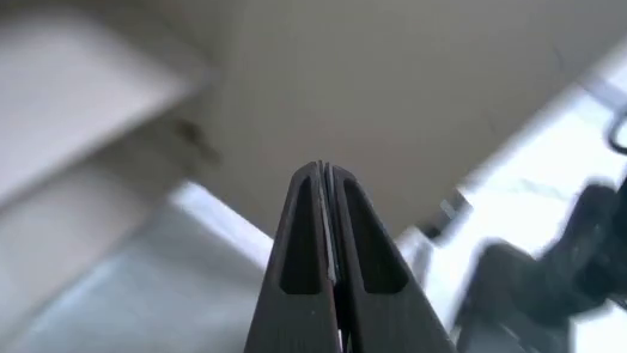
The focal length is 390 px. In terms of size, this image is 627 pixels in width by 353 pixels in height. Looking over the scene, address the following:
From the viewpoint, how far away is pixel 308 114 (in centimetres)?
57.0

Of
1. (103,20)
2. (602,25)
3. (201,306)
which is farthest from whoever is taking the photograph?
(201,306)

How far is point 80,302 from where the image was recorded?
0.709 m

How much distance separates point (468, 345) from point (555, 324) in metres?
0.101

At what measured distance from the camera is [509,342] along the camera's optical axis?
0.427m

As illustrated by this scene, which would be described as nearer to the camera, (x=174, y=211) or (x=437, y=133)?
(x=437, y=133)

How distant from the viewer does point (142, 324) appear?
29.14 inches

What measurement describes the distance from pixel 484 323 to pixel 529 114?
24.1 centimetres

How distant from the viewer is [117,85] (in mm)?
480

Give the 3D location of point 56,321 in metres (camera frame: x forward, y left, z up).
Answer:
(0.672, 0.468, -0.264)

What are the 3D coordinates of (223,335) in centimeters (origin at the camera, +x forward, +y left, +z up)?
(80.3, 19.2, -33.8)

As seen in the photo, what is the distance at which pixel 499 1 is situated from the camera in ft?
1.281

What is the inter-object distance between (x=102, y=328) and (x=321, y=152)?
53.1 centimetres

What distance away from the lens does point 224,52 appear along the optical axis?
0.571 meters

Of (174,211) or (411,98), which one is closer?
(411,98)

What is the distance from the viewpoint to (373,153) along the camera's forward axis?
570 millimetres

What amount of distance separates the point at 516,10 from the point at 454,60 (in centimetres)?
7.4

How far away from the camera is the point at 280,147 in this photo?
0.637 meters

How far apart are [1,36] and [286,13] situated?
0.335 metres

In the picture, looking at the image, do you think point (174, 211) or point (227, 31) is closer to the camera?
point (227, 31)

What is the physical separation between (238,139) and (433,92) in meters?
0.340

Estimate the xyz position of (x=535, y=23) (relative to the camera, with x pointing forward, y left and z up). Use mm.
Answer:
(391, -214, 147)

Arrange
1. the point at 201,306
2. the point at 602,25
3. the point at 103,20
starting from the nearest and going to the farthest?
1. the point at 602,25
2. the point at 103,20
3. the point at 201,306
